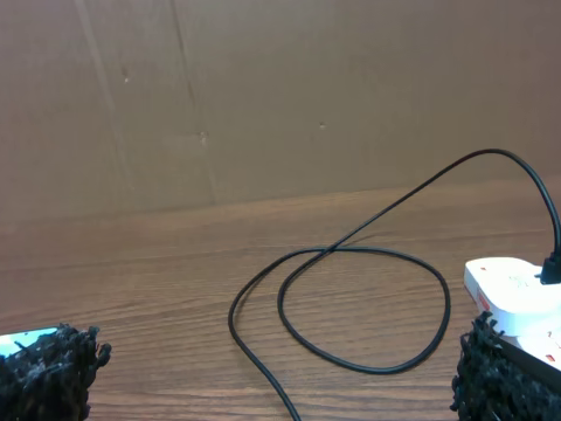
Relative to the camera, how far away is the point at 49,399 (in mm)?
79

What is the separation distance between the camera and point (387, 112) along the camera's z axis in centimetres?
57.9

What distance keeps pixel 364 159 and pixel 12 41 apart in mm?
579

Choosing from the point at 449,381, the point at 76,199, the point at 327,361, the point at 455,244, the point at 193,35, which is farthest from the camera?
the point at 76,199

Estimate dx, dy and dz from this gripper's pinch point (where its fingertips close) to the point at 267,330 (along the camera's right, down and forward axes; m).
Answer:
(-0.013, 0.082, 0.276)

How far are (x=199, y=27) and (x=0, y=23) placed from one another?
0.308 meters

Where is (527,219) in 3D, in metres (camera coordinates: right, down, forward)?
(0.318, 0.011, 0.484)

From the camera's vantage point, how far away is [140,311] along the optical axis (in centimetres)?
42.3

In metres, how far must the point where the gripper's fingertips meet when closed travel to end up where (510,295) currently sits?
0.259

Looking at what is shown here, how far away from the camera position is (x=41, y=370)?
0.074 meters

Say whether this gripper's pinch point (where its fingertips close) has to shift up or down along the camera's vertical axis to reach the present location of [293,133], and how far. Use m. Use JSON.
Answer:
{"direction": "up", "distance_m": 0.156}

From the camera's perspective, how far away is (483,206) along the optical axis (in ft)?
1.732

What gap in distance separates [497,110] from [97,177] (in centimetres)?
66.2

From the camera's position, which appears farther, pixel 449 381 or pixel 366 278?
pixel 366 278

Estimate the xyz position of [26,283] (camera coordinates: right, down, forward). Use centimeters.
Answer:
(-34.7, 10.0, 51.4)

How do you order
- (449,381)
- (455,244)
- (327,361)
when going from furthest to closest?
(455,244), (327,361), (449,381)

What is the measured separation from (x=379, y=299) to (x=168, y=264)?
0.907 ft

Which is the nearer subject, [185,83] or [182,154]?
[185,83]

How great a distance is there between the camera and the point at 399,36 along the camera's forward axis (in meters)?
0.532

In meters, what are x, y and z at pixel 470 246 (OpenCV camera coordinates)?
(0.226, 0.042, 0.449)

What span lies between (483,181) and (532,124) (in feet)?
0.356

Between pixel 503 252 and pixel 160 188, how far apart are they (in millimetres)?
527

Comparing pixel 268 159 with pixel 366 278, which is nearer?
pixel 366 278

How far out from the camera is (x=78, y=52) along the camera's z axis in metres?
0.577

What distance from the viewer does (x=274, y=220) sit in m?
0.579

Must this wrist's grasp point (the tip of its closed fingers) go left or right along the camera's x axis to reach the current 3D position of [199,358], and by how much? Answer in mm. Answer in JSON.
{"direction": "left", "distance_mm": 75}

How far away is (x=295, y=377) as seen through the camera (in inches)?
12.46
